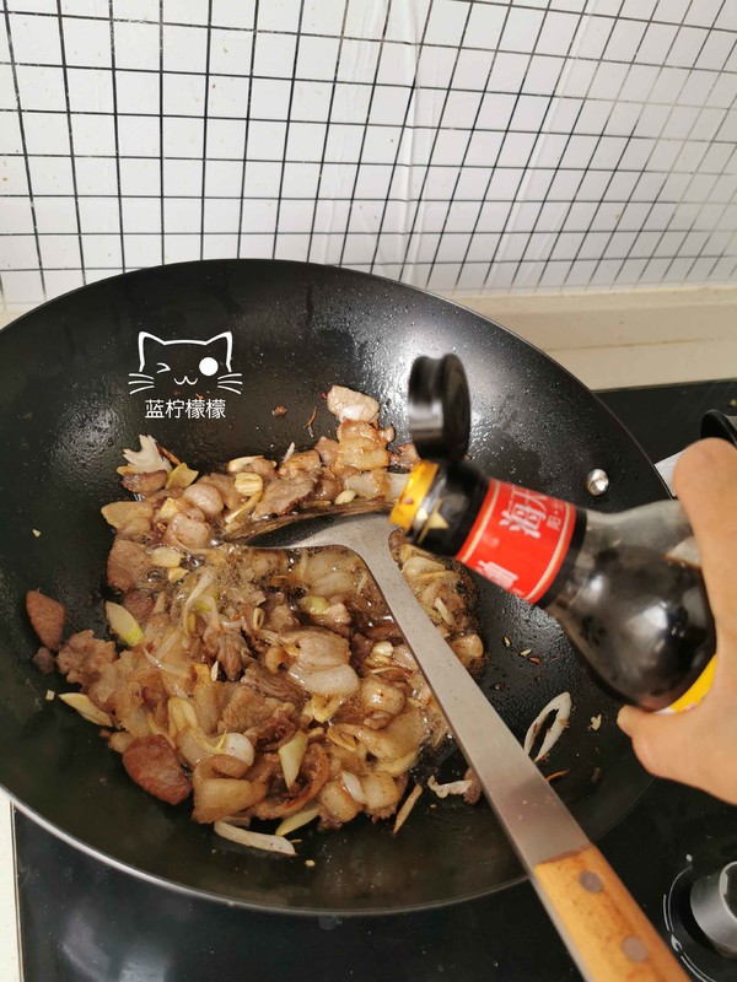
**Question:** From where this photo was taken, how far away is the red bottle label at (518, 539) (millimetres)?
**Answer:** Roughly 394 millimetres

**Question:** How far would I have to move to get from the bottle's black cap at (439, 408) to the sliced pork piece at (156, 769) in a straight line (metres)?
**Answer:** Roughly 0.211 metres

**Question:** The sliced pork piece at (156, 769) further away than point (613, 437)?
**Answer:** No

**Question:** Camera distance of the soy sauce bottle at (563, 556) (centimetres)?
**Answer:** Roughly 40.1 centimetres

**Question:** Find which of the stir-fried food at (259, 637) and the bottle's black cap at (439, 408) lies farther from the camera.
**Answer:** The stir-fried food

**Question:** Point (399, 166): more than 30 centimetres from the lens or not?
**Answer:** Yes

